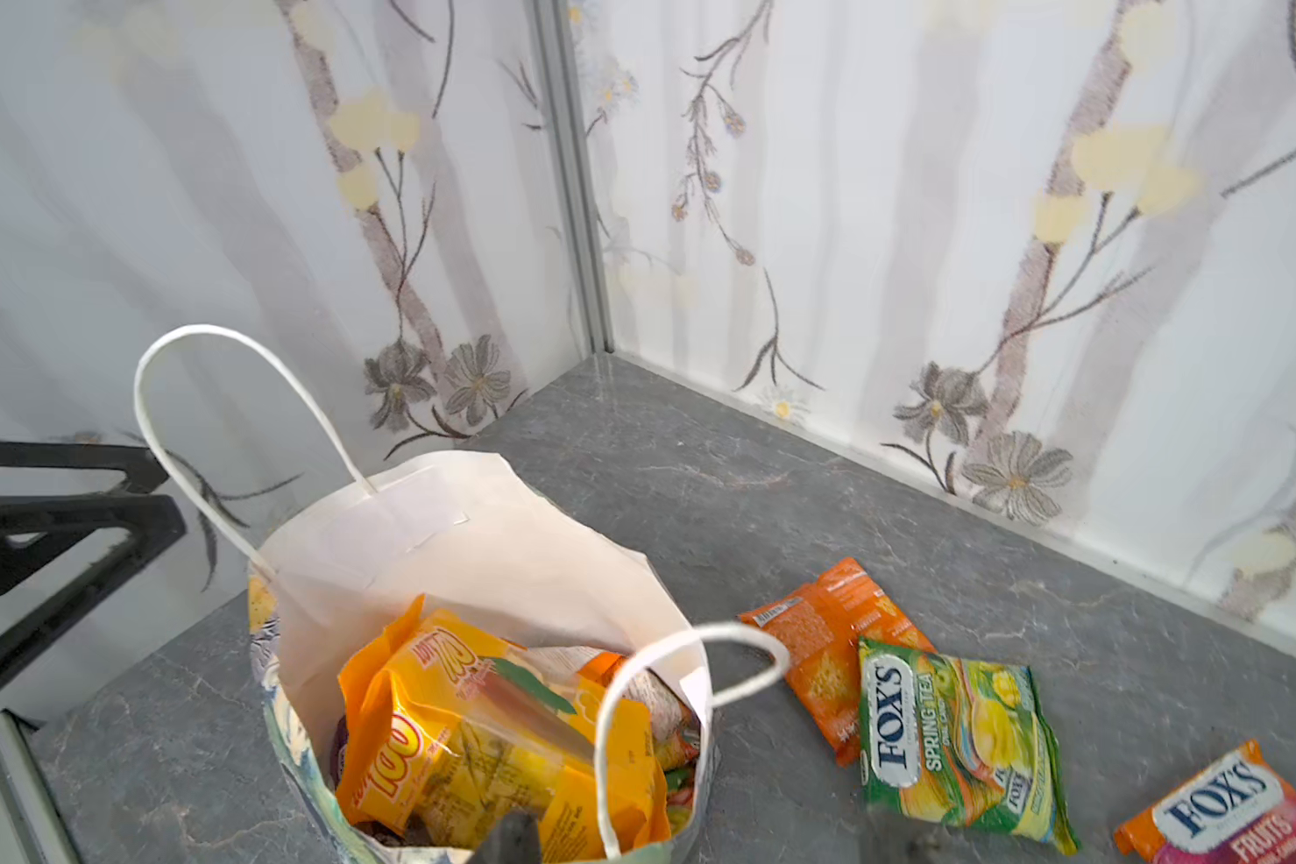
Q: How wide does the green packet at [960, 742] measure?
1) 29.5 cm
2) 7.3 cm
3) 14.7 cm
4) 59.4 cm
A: 3
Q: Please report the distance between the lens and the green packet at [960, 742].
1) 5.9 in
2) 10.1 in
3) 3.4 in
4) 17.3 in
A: 4
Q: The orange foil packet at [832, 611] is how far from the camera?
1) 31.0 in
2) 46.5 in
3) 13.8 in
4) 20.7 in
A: 4
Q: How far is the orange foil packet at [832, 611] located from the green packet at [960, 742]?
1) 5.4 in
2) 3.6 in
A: 1
